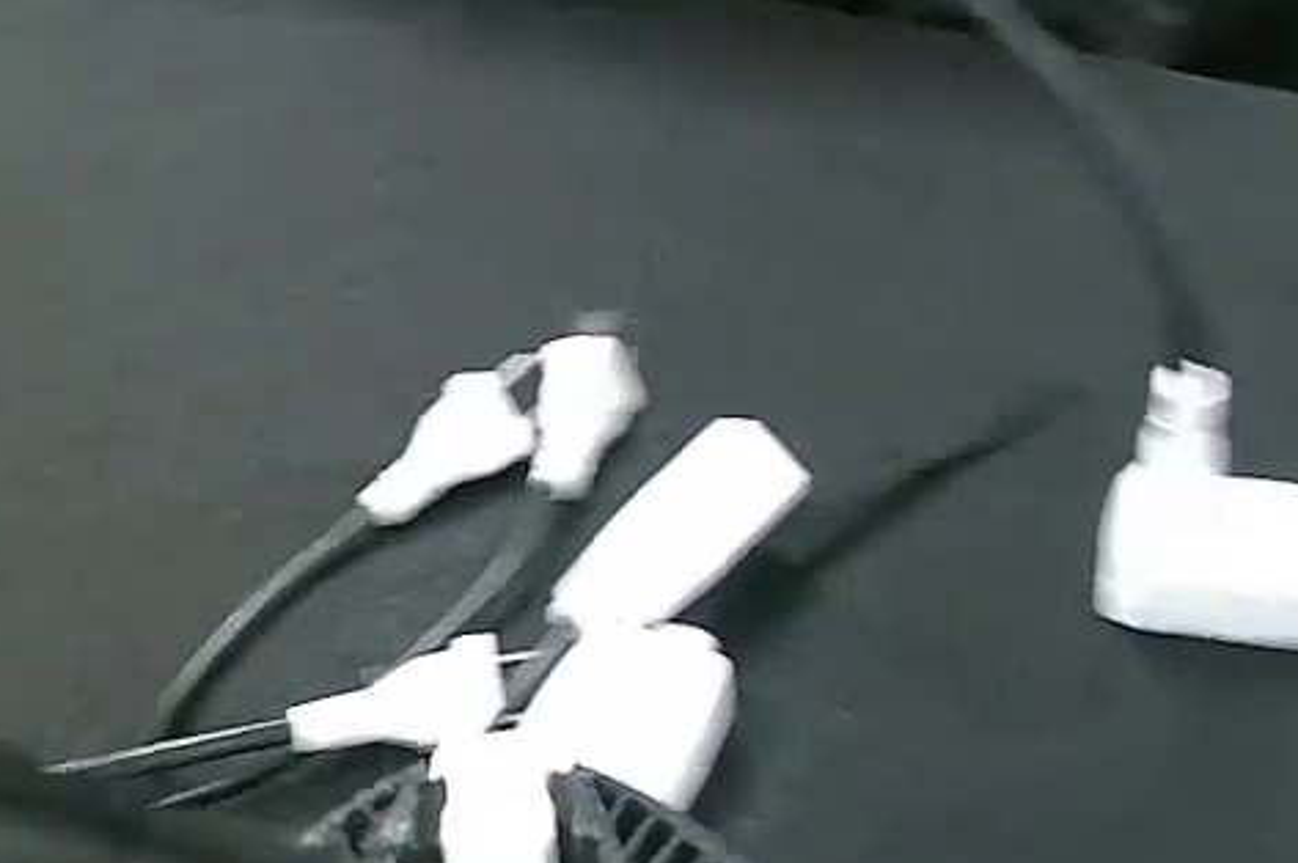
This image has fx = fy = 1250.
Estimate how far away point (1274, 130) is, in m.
0.352
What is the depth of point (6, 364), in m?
0.330
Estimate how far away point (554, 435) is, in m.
0.291
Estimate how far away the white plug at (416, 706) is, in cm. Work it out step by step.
Actual size ≈ 4.1 cm
Endpoints: (307, 752), (500, 672)
Size in the image = √((500 − 307)² + (752 − 672)²) = 209 px
Distance from the camera = focal length × actual size ÷ size in the image = 1250 × 4.1 ÷ 209 = 24.5 cm
